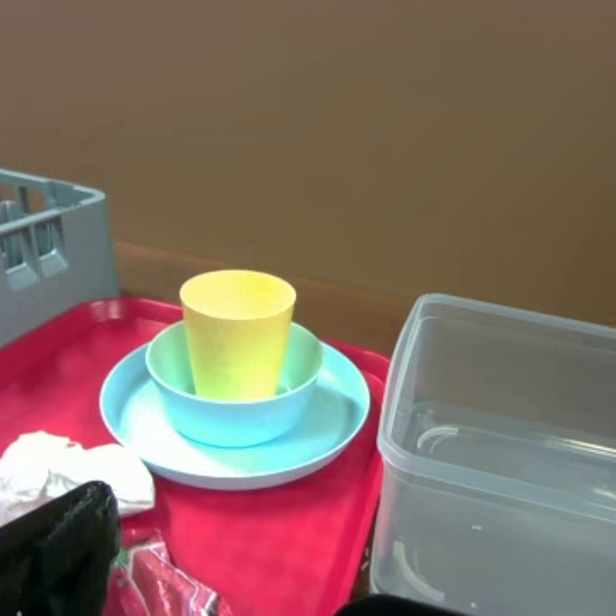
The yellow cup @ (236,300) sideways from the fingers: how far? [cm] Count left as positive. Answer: +10.3
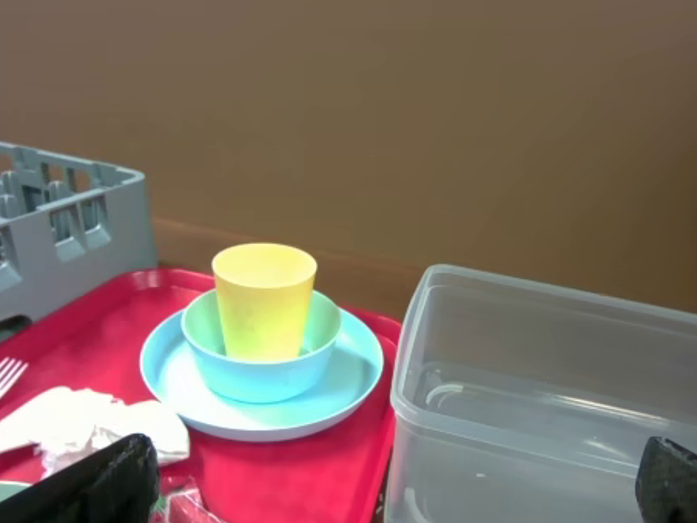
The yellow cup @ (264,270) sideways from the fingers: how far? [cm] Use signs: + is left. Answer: +10.1
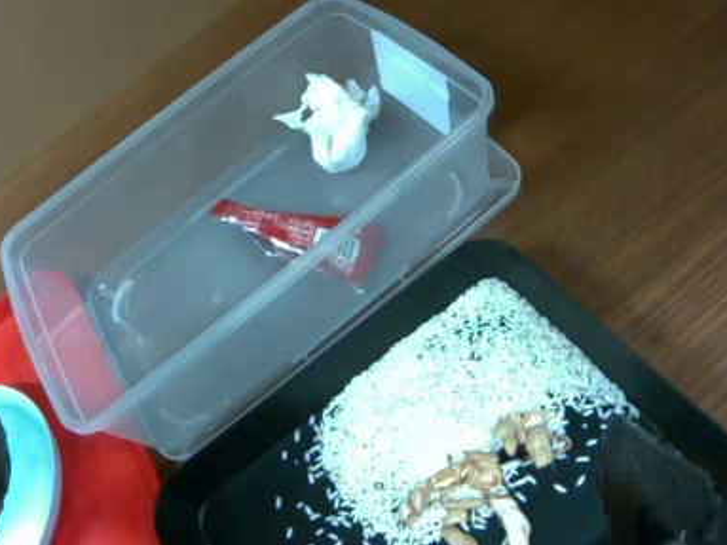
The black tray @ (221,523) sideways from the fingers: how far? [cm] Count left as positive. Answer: +5.1
